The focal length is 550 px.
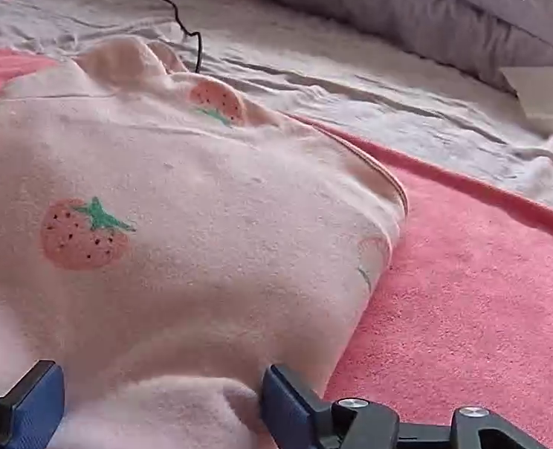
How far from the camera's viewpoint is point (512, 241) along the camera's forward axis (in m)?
0.35

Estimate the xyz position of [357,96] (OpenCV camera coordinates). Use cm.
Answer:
(8.4, -12.8, 55.1)

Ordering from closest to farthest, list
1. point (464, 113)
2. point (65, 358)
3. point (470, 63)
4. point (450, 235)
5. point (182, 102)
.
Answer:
point (65, 358) → point (182, 102) → point (450, 235) → point (464, 113) → point (470, 63)

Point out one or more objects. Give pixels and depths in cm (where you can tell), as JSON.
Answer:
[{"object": "black cable", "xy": [176, 13]}, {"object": "pink blanket", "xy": [485, 329], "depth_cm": 25.4}]

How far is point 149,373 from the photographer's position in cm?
14.0

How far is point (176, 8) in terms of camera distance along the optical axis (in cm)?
73.4

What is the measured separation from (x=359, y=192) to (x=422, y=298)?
0.06m

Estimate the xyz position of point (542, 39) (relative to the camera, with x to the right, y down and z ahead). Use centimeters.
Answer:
(43.4, -28.9, 77.8)

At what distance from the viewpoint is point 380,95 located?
0.56 m

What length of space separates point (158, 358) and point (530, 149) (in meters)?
0.53

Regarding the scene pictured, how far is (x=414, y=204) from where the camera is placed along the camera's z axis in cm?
35.6

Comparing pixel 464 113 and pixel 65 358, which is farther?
pixel 464 113

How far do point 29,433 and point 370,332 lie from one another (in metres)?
0.16

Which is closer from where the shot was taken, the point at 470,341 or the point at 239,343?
the point at 239,343

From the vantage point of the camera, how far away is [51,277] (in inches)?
6.64

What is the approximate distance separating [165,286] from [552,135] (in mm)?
641

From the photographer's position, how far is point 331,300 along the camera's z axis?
7.49 inches

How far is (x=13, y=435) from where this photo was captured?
0.08 meters
